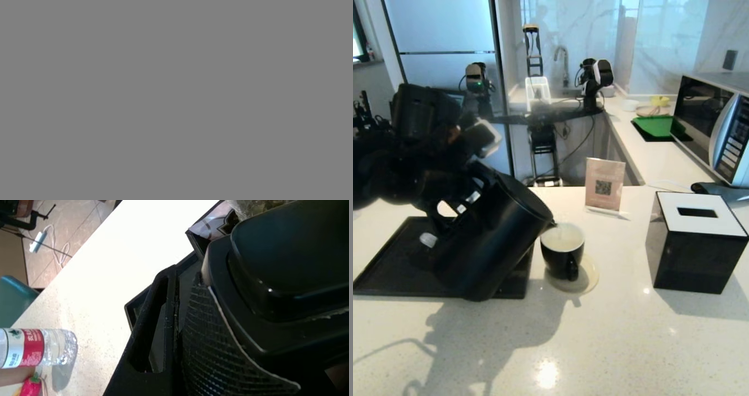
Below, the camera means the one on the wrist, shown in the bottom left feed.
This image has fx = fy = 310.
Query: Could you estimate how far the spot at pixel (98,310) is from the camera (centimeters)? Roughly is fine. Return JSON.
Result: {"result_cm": 54}
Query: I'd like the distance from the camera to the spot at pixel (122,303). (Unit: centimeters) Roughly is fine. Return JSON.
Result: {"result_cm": 50}
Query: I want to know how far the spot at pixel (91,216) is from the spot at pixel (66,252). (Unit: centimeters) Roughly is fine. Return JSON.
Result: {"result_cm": 38}
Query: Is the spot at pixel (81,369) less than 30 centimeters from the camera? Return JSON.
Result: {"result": false}
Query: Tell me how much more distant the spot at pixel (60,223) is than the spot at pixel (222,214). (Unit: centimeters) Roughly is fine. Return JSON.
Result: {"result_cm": 217}
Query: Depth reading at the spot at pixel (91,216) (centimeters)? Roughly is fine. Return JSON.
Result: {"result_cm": 219}
